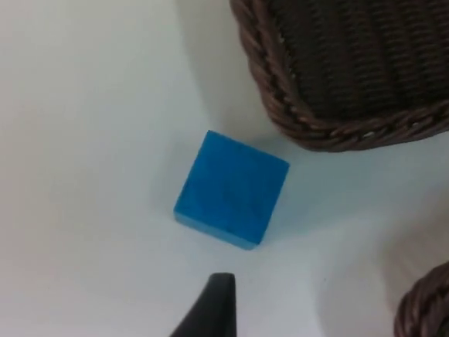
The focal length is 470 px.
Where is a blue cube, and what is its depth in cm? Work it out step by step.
Location: (233, 186)
Edges: (189, 174), (272, 208)
Apparent size = sqrt((272 - 189)^2 + (208 - 174)^2) = 90 px
Real size: about 4.9 cm
Distance from the camera = focal length * real size / apparent size = 470 * 4.9 / 90 = 25.6 cm
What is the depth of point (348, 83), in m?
0.318
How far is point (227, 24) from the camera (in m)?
0.335
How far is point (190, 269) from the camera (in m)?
0.289
